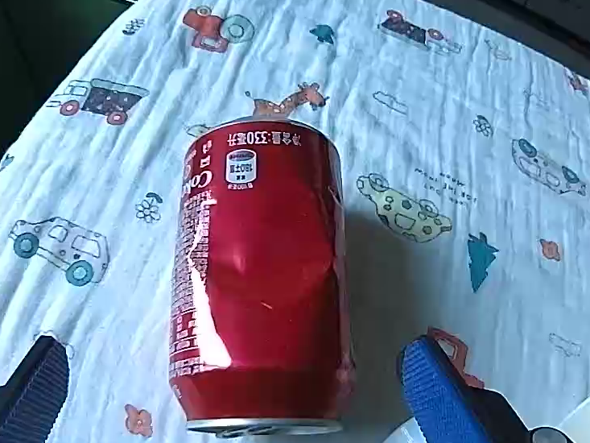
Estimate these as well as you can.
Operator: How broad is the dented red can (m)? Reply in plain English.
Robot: Somewhere near 0.058 metres.
